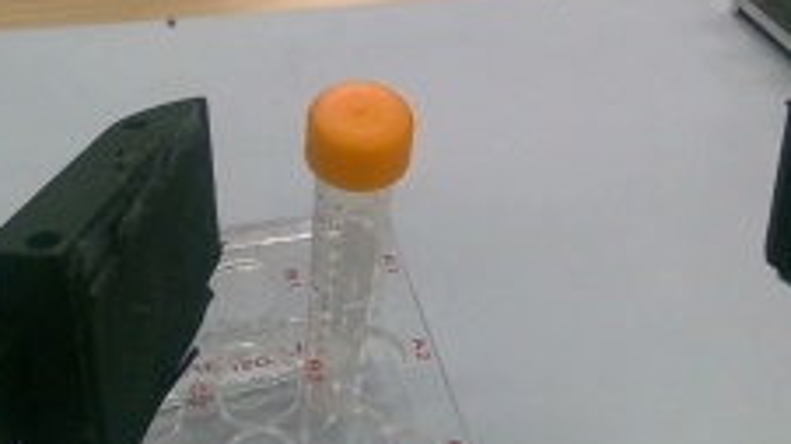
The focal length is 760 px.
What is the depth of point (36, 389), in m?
0.066
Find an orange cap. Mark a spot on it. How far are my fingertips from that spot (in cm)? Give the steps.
Where the fingertips would meet: pixel (484, 146), depth ≈ 11.2 cm
Orange cap: pixel (362, 124), depth ≈ 14.4 cm
Ahead = object depth - fingertip depth = 14.4 - 11.2 = 3.2 cm
Right of the fingertips ≈ -2.0 cm
Down from the fingertips ≈ -0.4 cm
Distance = √(ahead² + right² + down²) = √(3.2² + (-2.0)² + (-0.4)²) = 3.8 cm
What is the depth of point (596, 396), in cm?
24.3
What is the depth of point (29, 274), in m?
0.063
